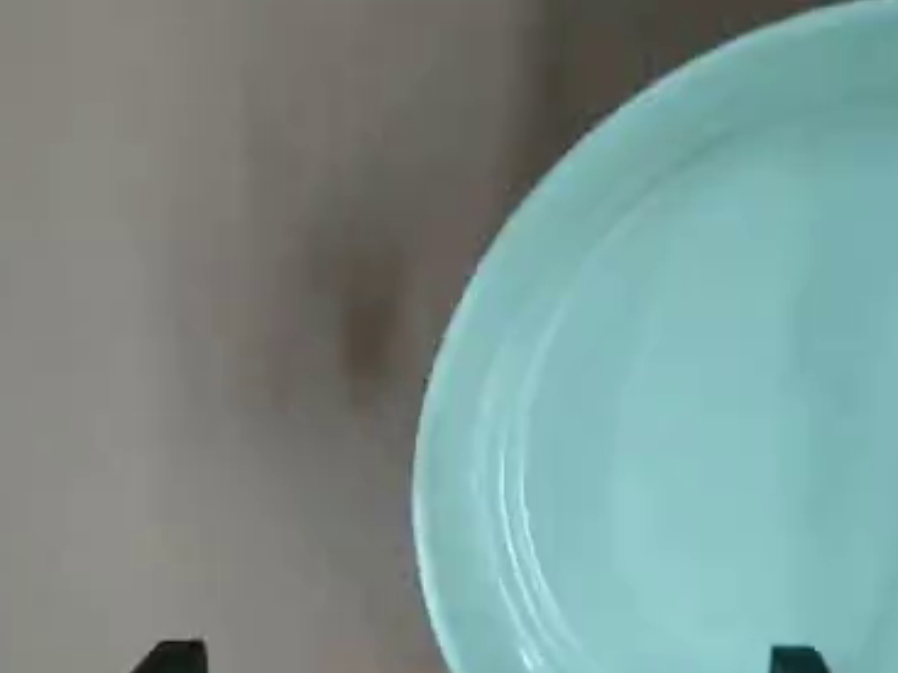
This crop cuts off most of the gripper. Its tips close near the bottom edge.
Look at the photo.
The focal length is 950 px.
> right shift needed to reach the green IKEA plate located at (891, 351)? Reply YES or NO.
YES.
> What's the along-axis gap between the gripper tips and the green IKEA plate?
Approx. 5.8 centimetres.
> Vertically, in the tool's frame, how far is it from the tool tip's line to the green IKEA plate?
Up by 4.4 centimetres.
